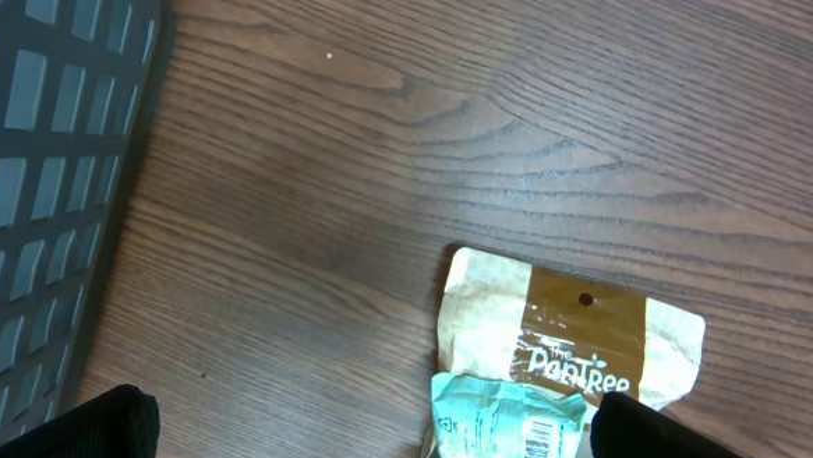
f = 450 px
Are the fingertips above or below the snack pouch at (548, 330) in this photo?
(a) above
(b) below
b
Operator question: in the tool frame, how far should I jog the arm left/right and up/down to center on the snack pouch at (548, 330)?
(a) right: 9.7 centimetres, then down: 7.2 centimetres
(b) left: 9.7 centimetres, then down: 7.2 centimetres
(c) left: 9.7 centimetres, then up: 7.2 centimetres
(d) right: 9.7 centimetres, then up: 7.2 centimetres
a
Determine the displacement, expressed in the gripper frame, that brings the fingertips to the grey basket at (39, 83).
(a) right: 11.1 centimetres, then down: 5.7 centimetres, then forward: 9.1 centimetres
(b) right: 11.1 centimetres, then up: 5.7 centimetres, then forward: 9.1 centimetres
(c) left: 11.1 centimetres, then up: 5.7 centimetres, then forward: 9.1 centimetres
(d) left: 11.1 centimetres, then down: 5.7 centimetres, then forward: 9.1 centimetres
c
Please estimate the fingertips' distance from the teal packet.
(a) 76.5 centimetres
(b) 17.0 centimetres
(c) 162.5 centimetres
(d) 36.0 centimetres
b
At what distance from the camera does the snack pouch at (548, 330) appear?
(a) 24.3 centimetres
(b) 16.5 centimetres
a
